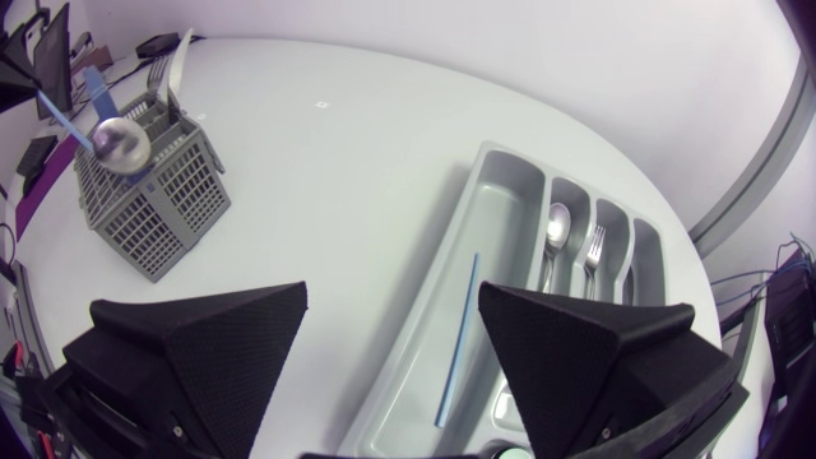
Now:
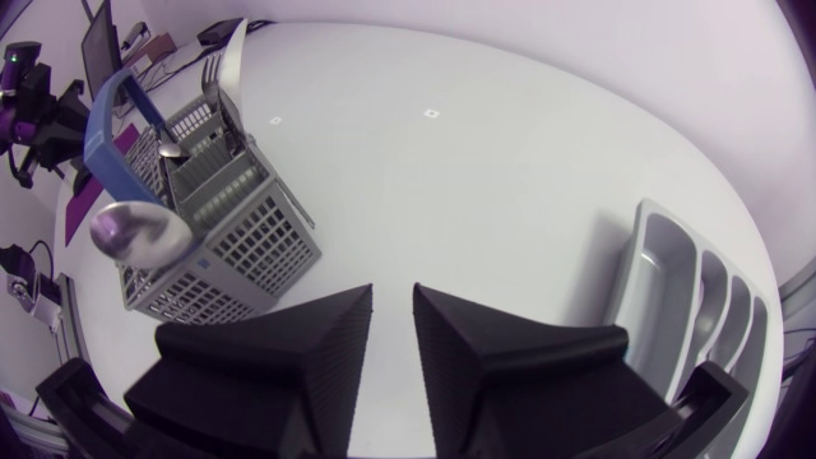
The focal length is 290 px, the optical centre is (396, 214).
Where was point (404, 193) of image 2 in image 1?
[295, 159]
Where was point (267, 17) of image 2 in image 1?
[199, 33]
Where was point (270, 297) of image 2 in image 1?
[194, 235]
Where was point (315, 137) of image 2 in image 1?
[232, 127]
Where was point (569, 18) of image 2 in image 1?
[450, 23]
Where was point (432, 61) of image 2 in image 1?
[331, 67]
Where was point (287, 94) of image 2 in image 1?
[212, 97]
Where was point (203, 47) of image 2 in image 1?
[140, 60]
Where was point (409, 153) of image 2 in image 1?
[302, 133]
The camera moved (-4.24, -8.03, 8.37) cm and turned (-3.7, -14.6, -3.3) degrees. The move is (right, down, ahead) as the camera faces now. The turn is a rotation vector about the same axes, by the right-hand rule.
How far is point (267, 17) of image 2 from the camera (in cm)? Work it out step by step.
Same point in image 1: (199, 33)
Lens distortion: too large to triangulate
Depth ≈ 76.3 cm
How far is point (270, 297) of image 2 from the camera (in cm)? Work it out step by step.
Same point in image 1: (194, 235)
Lens distortion: too large to triangulate
Depth ≈ 22.7 cm
